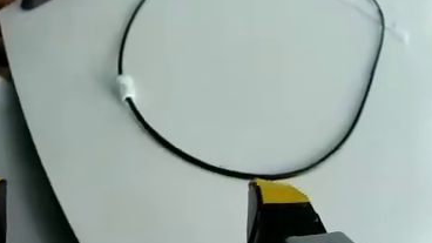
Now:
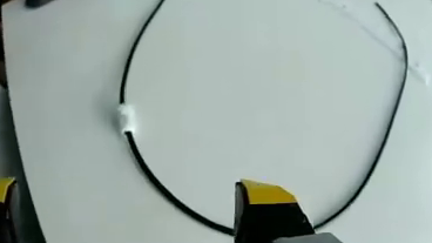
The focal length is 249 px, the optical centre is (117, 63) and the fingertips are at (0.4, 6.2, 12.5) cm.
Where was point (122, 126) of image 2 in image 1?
[122, 94]
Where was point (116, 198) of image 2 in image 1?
[123, 156]
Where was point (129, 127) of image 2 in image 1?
[129, 94]
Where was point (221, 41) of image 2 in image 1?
[205, 19]
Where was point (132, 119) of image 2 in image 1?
[131, 87]
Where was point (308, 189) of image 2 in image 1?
[293, 142]
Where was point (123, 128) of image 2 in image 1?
[124, 95]
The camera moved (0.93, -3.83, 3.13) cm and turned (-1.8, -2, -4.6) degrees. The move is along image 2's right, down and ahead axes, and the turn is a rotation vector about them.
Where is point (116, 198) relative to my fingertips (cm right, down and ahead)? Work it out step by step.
In image 1: (123, 156)
Lens distortion: too large to triangulate
Depth: about 20.7 cm
Right of the camera: about -0.1 cm
Down from the camera: about 12.6 cm
From the fingertips = (right, down, depth) - fingertips = (-0.1, 12.6, 20.7) - (0.4, 6.2, 12.5) = (-0.5, 6.4, 8.2) cm
Between the fingers? no
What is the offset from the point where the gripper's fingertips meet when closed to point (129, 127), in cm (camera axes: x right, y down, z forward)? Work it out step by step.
In image 1: (129, 94)
Lens distortion: small
Corrected for the turn = (129, 94) rotated by (1.8, 2, 4.6) degrees = (135, 87)
Disparity in y = 87 - 127 = -40 px
Pixels from centre = 87 - 63 = 24 px
Depth = (focal length * move down - pixels from centre * move ahead) / disparity = (249 * (-3.83) - 24 * 3.13) / (-40) = (-953.67 - 75.12) / (-40) = -1028.79 / (-40) = 25.7 cm
Right of the camera: about 1.3 cm
Down from the camera: about 6.8 cm
From the fingertips = (right, down, depth) - fingertips = (1.3, 6.8, 25.7) - (0.4, 6.2, 12.5) = (0.9, 0.6, 13.2) cm
Between the fingers? no
